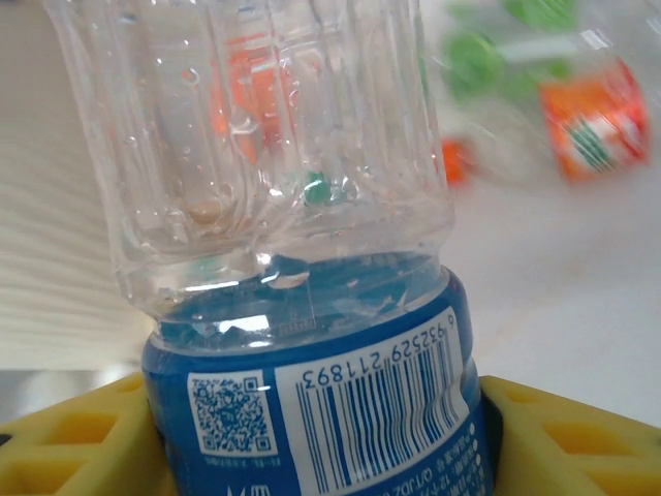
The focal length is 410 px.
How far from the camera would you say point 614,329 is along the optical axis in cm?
21.8

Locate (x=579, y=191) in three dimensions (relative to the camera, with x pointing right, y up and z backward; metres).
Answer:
(0.156, 0.035, -0.250)

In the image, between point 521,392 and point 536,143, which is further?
point 536,143

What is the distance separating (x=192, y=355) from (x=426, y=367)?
0.037 m

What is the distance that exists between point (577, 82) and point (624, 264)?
105mm

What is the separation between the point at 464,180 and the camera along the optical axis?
279 millimetres

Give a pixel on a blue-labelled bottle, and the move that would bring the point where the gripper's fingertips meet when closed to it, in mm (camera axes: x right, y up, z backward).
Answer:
(309,398), offset (-4, 12, 36)

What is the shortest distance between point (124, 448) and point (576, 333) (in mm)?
236

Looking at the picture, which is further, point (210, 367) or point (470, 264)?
point (470, 264)

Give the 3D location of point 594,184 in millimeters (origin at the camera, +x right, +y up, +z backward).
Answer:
(163, 39, -247)

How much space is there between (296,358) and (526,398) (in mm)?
49

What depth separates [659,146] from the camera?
0.240 metres

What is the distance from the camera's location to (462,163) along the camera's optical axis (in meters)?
0.261

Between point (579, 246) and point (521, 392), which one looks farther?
point (579, 246)

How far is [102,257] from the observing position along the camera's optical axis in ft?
0.660

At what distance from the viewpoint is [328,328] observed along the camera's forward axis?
0.063 m

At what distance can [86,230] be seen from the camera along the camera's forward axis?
0.617 ft

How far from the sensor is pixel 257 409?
5.8 centimetres
